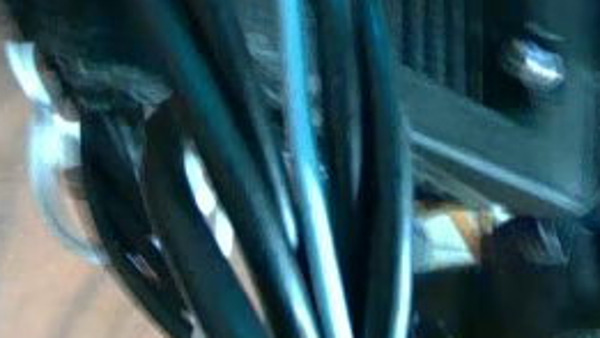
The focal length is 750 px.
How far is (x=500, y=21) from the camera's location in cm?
11.7

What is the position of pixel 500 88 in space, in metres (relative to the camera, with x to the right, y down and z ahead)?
(0.032, -0.013, 0.118)

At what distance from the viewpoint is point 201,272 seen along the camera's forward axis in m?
0.071

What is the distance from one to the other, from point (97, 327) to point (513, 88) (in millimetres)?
232

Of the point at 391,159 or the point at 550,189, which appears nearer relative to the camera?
the point at 391,159

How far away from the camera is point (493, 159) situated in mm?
111

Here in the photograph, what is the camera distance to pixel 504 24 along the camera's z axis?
0.385ft

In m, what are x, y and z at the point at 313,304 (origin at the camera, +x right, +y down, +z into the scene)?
(0.002, 0.013, 0.075)

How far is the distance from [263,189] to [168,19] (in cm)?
2.1

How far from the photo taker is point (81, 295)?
0.302m

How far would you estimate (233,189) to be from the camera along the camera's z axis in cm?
7.4

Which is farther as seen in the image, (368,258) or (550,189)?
(550,189)

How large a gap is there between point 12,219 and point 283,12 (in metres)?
0.224

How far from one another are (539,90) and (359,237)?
5.3 cm

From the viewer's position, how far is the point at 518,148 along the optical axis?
113 mm

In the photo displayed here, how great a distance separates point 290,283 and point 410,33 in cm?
5.5

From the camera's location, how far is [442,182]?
116 millimetres

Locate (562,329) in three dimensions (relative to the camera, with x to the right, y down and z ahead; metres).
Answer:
(0.123, 0.075, 0.348)

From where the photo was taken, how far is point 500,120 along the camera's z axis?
0.371 feet
